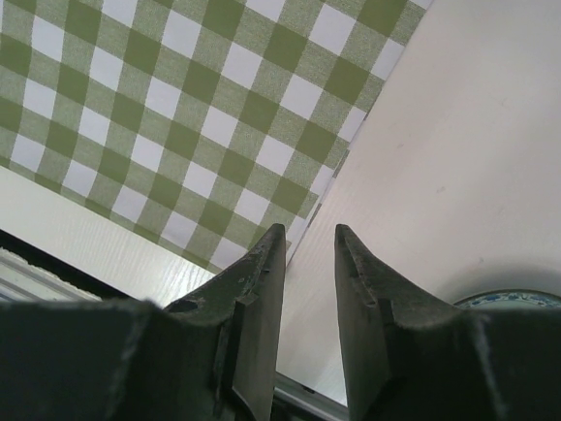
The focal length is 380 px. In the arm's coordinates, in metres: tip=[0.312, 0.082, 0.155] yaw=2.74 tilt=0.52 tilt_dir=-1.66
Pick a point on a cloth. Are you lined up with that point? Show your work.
Cloth: at (188, 95)
Going straight down, the gripper lands at: (342, 135)
Error right in the picture: about -0.117 m
Error up in the picture: about 0.027 m
Picture right, in the arm's axes = (cos(yaw), sin(yaw)) = (cos(2.74), sin(2.74)) = (-0.920, 0.391)
Picture up, in the arm's axes = (-sin(yaw), cos(yaw)) = (-0.391, -0.920)
Move = error right * picture right + error up * picture up = -0.117 * (-0.920, 0.391) + 0.027 * (-0.391, -0.920) = (0.097, -0.071) m
New position = tip + move = (0.312, 0.082) + (0.097, -0.071) = (0.409, 0.011) m
Distance to move = sqrt(0.097^2 + (-0.071)^2) = 0.120 m
Lined up (within 0.02 m)? 0.120 >= 0.02, so no
